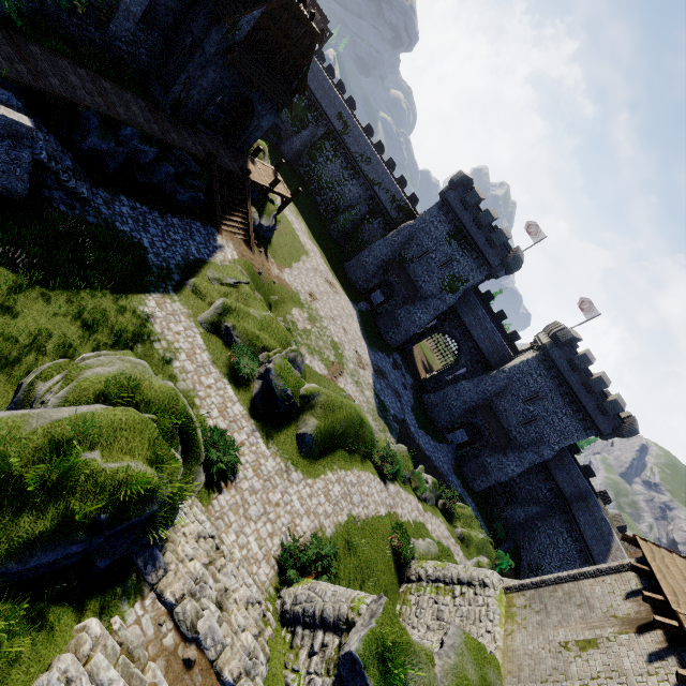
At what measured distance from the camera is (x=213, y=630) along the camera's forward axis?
26.6ft

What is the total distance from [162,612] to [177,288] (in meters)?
13.0

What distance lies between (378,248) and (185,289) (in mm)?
28596

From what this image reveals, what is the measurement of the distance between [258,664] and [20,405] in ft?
29.3

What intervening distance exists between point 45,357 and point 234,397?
6.64m

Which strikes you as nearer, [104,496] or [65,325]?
[104,496]

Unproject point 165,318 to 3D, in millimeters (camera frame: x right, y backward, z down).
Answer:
(-7713, -14914, -1049)

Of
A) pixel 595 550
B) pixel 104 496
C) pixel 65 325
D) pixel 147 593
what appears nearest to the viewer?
pixel 104 496

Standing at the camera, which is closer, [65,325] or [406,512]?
[65,325]

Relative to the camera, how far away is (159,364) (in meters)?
13.4

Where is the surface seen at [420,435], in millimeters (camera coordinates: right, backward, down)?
(8064, -35594, 9621)

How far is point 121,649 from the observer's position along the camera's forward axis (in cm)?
664

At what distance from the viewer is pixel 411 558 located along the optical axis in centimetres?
1780

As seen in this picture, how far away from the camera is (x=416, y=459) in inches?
1270

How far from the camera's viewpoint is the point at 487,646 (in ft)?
40.2

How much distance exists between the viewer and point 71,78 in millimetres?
15195

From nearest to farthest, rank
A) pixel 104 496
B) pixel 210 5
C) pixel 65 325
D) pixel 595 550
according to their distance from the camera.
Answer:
1. pixel 104 496
2. pixel 65 325
3. pixel 210 5
4. pixel 595 550

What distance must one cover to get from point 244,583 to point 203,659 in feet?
9.40

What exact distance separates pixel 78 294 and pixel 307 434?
10.7 meters

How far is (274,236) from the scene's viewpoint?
31.5 m

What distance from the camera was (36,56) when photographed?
14.3m

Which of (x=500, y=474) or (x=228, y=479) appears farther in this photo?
(x=500, y=474)

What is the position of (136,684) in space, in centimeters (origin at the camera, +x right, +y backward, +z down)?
(-385, -640, 637)
